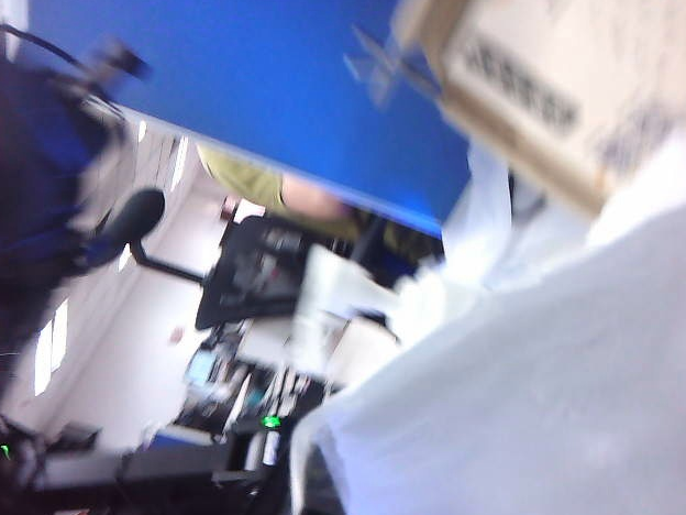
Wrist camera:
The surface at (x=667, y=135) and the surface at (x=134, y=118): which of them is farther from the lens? the surface at (x=134, y=118)
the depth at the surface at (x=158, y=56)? about 44.9 centimeters
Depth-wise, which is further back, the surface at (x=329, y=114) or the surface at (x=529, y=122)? the surface at (x=329, y=114)
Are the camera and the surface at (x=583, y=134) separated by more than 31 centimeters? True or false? false
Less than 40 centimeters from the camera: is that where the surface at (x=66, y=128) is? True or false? true
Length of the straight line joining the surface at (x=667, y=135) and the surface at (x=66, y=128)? about 24.9 centimeters
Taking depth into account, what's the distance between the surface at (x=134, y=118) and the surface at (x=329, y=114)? about 19.0 centimeters
